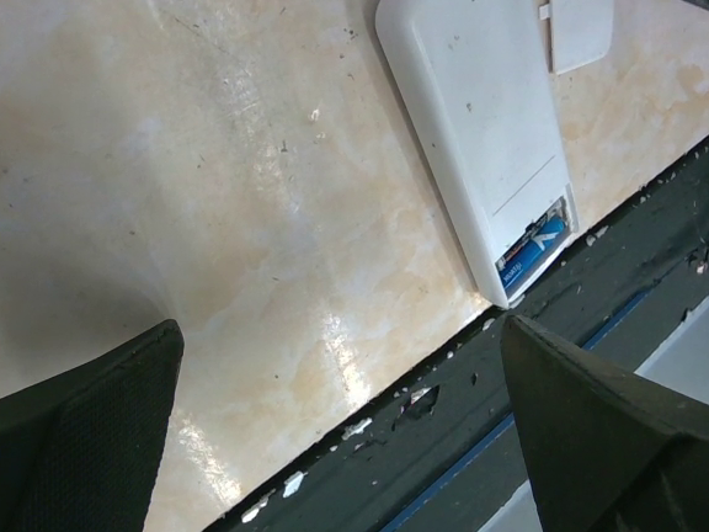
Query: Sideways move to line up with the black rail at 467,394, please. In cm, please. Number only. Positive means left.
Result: -5.6
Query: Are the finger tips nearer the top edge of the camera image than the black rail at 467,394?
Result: yes
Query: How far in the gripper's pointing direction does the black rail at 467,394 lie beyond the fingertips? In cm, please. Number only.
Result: 2.9
